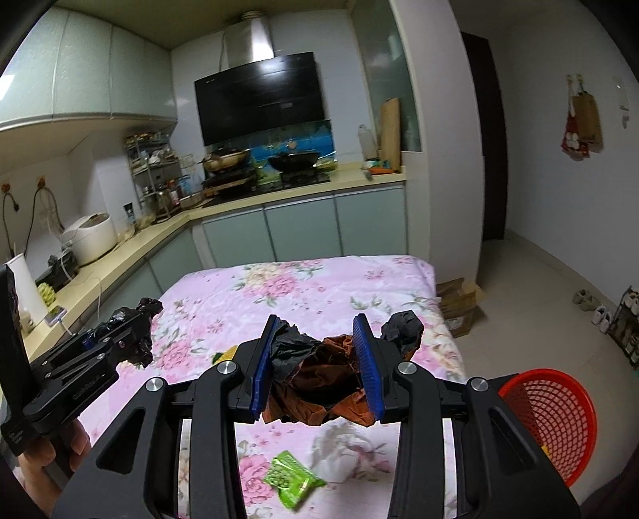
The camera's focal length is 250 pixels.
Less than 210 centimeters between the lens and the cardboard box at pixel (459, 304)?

yep

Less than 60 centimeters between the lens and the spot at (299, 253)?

nope

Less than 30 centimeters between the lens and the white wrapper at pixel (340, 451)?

yep

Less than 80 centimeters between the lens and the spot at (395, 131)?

nope

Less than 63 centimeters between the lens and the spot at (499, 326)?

nope

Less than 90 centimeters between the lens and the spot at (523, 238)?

nope

